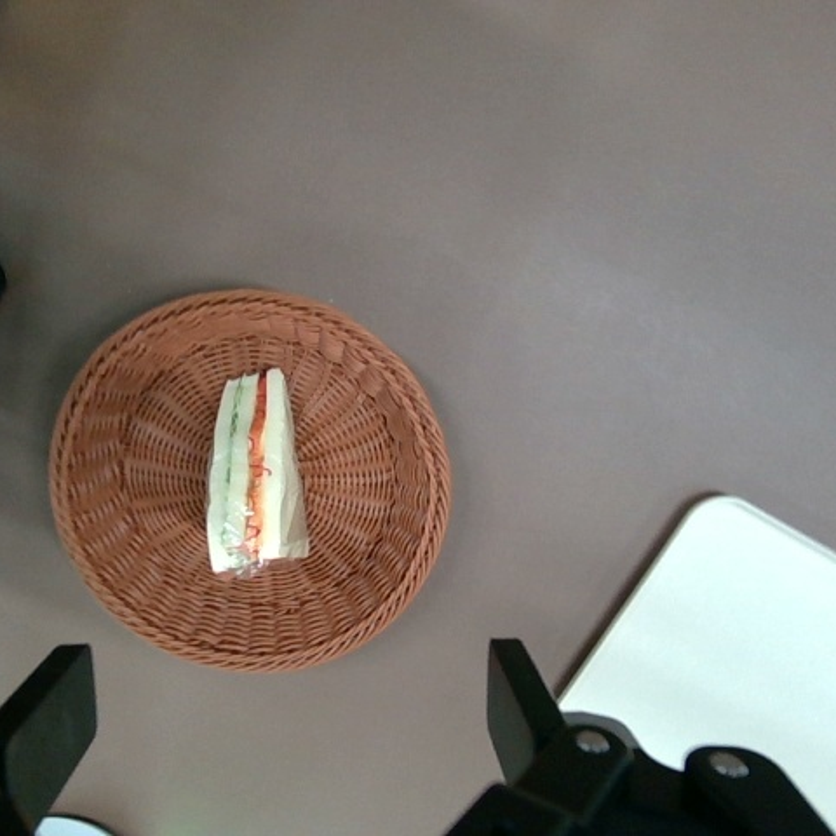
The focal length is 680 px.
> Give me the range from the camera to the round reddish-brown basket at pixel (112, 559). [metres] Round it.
0.53
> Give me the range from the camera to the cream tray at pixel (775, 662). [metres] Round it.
0.59
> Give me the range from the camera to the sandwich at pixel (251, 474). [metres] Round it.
0.45
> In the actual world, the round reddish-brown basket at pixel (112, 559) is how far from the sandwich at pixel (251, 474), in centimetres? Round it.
16
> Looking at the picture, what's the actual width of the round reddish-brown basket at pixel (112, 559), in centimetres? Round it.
29
